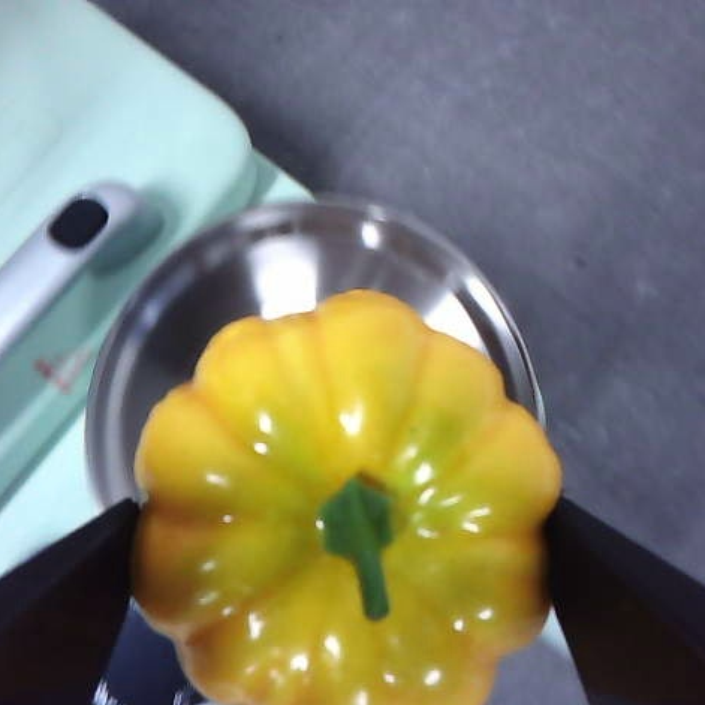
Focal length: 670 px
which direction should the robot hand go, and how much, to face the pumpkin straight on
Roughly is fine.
0 centimeters to the right; 2 centimeters up
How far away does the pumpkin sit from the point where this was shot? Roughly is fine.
10 centimeters
